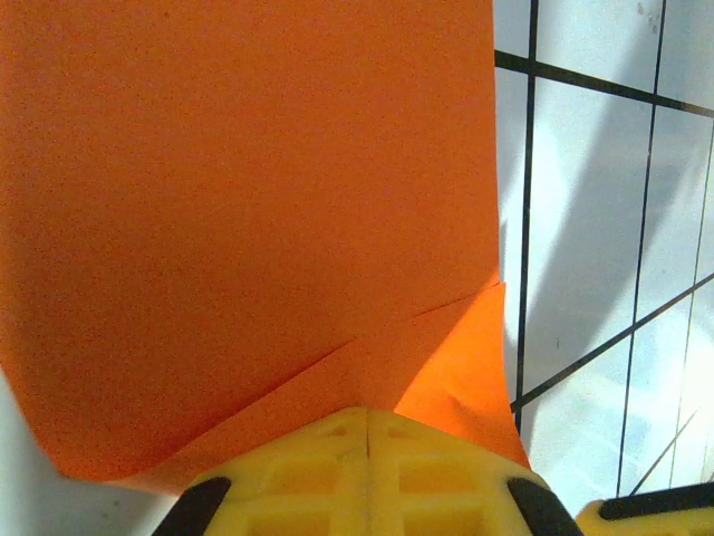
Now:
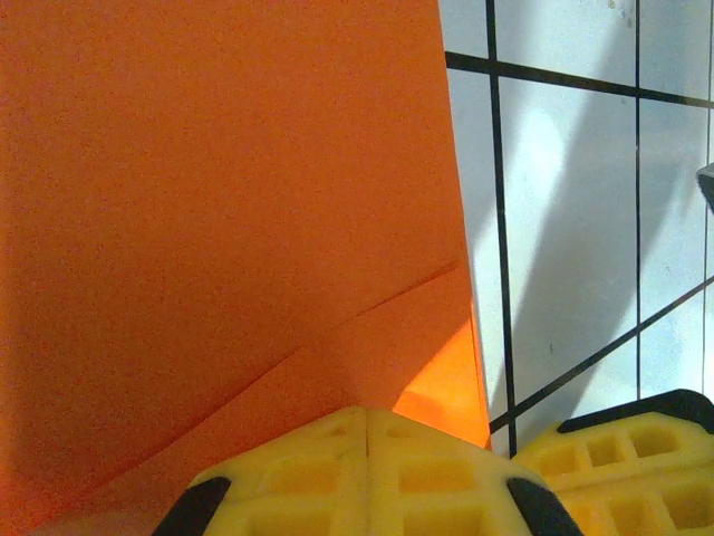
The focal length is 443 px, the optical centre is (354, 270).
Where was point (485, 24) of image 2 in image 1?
[528, 23]
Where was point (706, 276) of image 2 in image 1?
[696, 280]
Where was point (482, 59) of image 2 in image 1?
[522, 58]
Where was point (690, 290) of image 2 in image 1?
[679, 294]
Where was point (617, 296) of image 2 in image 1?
[619, 293]
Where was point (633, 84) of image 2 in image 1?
[651, 90]
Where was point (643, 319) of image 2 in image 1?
[638, 319]
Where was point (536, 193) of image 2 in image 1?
[557, 193]
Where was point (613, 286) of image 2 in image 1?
[615, 285]
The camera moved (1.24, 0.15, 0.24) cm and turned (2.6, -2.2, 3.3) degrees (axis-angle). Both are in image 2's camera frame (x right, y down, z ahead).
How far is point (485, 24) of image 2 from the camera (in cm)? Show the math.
Same point in image 1: (528, 23)
Lens distortion: small
With the camera's turn undone = (528, 23) rotated by (-2.6, 2.2, -3.3) degrees = (529, 35)
Parallax in x = 529 - 485 = 44 px
Pixels from centre = 529 - 354 = 175 px
Depth = (focal length × move right - pixels from centre × move ahead) / parallax = (443 × 1.24 - 175 × 0.24) / 44 = (549.32 - 42) / 44 = 507.32 / 44 = 11.5 cm
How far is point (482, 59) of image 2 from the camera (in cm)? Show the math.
Same point in image 1: (522, 58)
Lens distortion: small
With the camera's turn undone = (522, 58) rotated by (-2.6, 2.2, -3.3) degrees = (526, 70)
Parallax in x = 526 - 482 = 44 px
Pixels from centre = 526 - 354 = 172 px
Depth = (focal length × move right - pixels from centre × move ahead) / parallax = (443 × 1.24 - 172 × 0.24) / 44 = (549.32 - 41.28) / 44 = 508.04 / 44 = 11.5 cm
